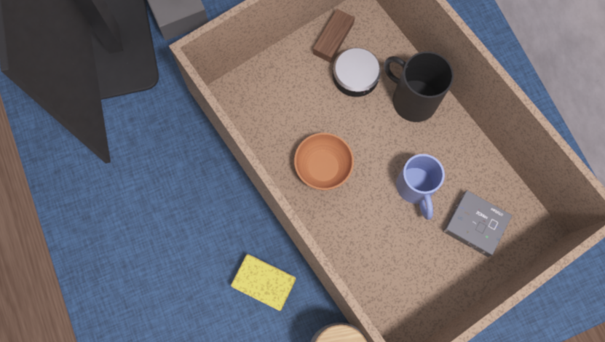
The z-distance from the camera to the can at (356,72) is 40.8 inches.
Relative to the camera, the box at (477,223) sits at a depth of 38.3 inches.
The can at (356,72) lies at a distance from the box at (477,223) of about 13.1 inches.
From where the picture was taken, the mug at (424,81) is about 41.7 inches away.
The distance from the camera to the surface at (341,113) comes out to 41.4 inches.
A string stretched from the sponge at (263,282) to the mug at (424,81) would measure 18.0 inches.
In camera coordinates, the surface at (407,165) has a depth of 38.3 inches.
